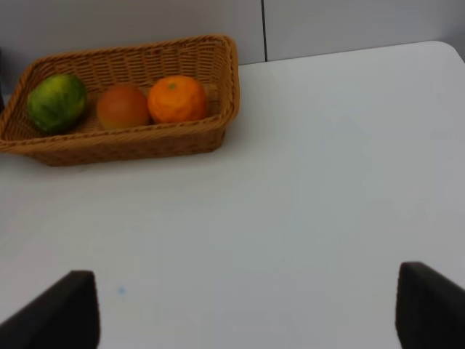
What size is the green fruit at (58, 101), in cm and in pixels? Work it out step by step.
Physical size ≈ 8.4 cm
Edge pixels: (35, 124), (80, 81)
Size in pixels = sqrt((80 - 35)^2 + (124 - 81)^2) = 62 px
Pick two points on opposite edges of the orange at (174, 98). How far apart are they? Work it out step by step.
Physical size ≈ 7.4 cm
Edge pixels: (148, 102), (205, 95)
Size in pixels = sqrt((205 - 148)^2 + (102 - 95)^2) = 57 px
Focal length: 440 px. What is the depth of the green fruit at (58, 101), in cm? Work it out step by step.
Depth = focal length * physical size / size in pixels = 440 * 8.4 / 62 = 59.6 cm
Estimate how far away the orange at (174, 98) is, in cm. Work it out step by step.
Depth = focal length * physical size / size in pixels = 440 * 7.4 / 57 = 57.1 cm
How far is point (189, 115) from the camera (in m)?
0.550
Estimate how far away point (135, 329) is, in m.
0.408
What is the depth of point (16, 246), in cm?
49.2
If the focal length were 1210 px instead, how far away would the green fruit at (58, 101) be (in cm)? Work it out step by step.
Depth = focal length * physical size / size in pixels = 1210 * 8.4 / 62 = 163.9 cm
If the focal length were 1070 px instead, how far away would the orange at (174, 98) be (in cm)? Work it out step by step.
Depth = focal length * physical size / size in pixels = 1070 * 7.4 / 57 = 138.9 cm
